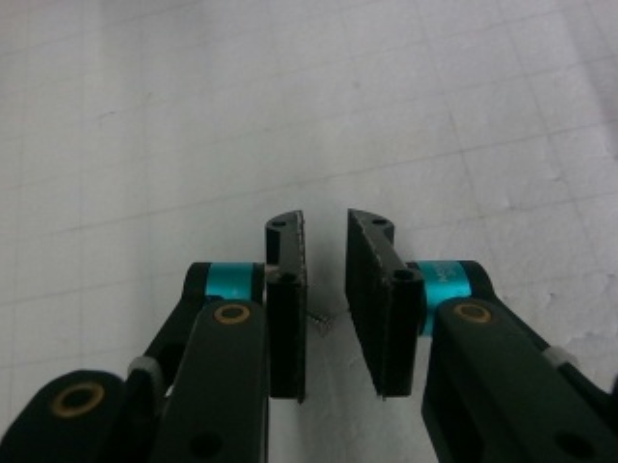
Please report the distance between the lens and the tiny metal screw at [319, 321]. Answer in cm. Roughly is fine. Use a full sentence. The tiny metal screw at [319, 321] appears at a camera distance of 11 centimetres.
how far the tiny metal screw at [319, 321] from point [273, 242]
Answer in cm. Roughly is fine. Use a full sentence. The straight-line distance between the tiny metal screw at [319, 321] and point [273, 242] is 3 centimetres.
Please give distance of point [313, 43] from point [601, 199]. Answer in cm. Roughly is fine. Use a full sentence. The 3D distance between point [313, 43] and point [601, 199] comes to 10 centimetres.
